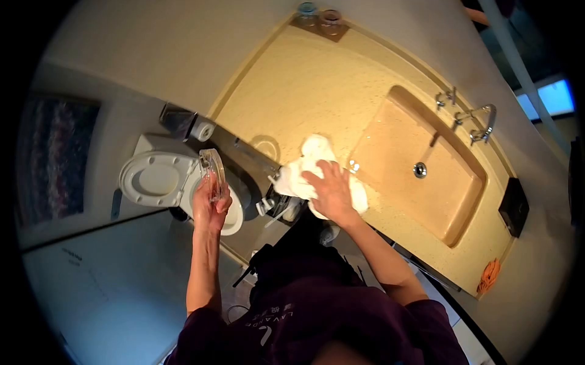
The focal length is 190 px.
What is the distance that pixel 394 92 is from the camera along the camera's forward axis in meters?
0.58

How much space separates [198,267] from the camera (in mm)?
322

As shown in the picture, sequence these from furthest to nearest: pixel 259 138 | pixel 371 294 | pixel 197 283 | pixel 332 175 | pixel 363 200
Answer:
pixel 259 138, pixel 363 200, pixel 332 175, pixel 197 283, pixel 371 294

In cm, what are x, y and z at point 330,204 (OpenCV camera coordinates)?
(7.6, 5.1, 43.4)

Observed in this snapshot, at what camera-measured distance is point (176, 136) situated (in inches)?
40.75

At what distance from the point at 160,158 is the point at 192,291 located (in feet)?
2.52

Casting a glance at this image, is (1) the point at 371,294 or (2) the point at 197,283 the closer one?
(1) the point at 371,294

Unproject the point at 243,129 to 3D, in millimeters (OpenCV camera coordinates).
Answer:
(-175, -173, 563)

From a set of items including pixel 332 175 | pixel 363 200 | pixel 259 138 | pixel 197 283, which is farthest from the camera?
pixel 259 138

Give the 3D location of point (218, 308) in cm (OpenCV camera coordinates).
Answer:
(-17.2, 26.9, 30.8)

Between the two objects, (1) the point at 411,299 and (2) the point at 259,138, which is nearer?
(1) the point at 411,299

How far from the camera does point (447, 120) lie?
0.48m

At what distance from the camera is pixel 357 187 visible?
19.76 inches

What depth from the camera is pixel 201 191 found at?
0.34m

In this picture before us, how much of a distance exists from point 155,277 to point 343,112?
6.829ft

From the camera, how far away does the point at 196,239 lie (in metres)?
0.33

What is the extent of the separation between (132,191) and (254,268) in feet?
2.49

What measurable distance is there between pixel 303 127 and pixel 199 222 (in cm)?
38.7

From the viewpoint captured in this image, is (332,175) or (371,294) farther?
(332,175)

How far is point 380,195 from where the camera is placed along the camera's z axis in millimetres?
532

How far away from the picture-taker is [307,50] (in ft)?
1.70

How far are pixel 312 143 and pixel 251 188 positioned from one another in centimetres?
97.3

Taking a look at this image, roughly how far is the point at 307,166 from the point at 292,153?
77 millimetres
